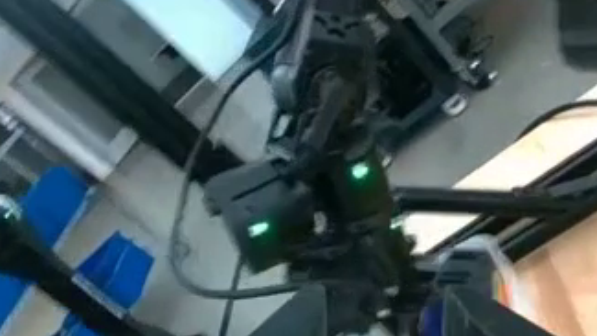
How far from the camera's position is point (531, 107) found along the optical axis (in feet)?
7.246

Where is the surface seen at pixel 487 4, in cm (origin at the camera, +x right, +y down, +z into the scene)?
(100.1, -85.9, 315.4)

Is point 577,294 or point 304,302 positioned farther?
point 577,294

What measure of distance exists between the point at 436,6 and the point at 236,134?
2.036 meters

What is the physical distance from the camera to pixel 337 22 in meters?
0.412

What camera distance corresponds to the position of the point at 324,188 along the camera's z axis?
16.69 inches

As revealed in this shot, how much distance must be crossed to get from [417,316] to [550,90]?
1947mm

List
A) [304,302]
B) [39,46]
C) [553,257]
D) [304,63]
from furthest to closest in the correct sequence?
[553,257], [39,46], [304,63], [304,302]

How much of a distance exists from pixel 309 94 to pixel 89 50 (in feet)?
0.688

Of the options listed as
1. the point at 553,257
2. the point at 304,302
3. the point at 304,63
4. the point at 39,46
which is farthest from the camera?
the point at 553,257

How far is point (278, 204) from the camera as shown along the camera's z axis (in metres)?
0.411

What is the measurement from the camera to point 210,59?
530.3 centimetres

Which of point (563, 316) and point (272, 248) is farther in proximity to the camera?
point (563, 316)

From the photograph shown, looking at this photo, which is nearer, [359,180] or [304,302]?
[304,302]

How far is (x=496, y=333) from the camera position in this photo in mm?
80

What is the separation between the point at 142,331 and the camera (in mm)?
699

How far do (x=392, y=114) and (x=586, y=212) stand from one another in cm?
221.8

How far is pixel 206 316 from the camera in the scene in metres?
2.969

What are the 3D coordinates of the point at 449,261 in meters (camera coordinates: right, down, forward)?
(0.117, 0.073, 0.451)

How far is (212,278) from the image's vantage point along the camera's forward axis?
131.44 inches

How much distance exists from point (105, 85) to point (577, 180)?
437mm

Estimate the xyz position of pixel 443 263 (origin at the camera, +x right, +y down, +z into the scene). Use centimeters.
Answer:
(11.2, 7.4, 45.1)

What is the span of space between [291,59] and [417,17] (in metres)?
2.329
